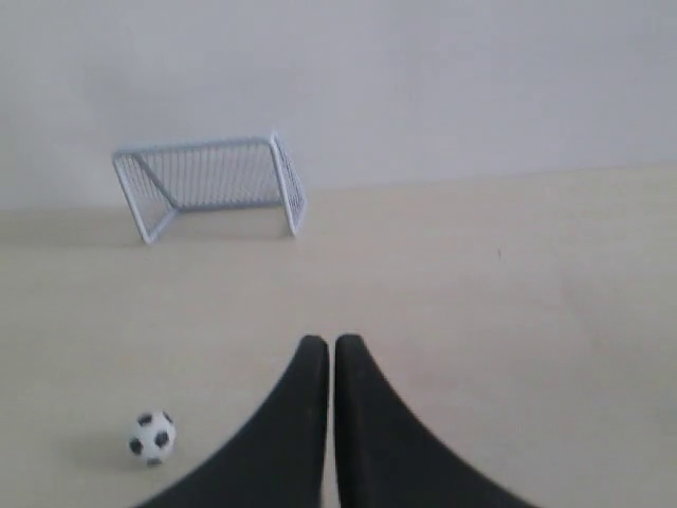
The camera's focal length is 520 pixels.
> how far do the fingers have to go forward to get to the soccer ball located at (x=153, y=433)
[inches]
7.8 in
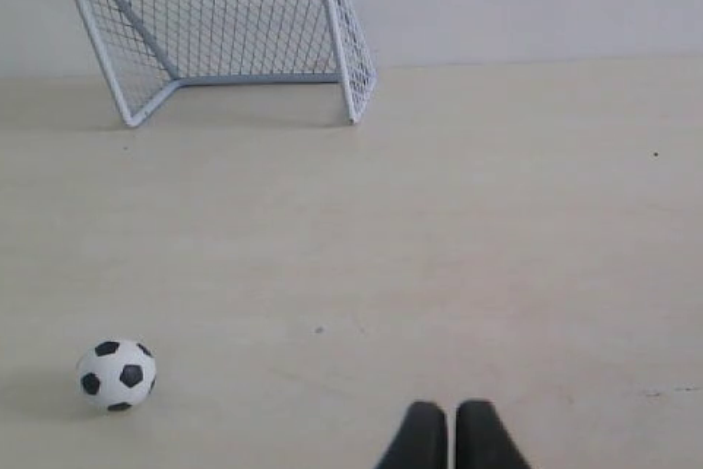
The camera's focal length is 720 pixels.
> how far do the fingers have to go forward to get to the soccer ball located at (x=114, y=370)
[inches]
7.7 in
